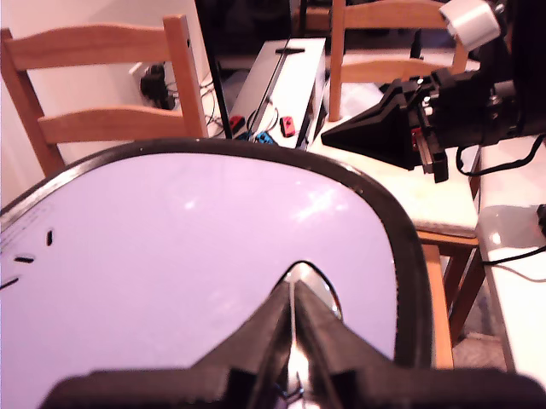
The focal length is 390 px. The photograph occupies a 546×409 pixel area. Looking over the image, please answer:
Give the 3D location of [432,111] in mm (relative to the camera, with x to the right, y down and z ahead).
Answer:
(147, -87, 367)

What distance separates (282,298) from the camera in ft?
0.377

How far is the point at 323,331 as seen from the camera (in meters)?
0.094

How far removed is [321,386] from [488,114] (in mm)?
336

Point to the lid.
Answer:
[170, 256]

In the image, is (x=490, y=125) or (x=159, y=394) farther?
(x=490, y=125)

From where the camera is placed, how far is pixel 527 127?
1.113 ft

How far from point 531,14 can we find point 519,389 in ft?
1.111

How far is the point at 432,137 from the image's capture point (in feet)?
1.164

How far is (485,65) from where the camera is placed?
33.4 cm

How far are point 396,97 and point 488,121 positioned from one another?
92 mm

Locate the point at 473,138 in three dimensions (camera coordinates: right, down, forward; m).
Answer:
(0.184, -0.060, 0.362)

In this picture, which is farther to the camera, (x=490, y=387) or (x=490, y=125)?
(x=490, y=125)

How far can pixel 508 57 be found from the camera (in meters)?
0.321

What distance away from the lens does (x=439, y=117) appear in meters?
0.364

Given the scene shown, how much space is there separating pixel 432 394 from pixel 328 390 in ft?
0.095

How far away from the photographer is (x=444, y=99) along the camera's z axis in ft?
1.175

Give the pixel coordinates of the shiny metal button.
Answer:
(326,291)
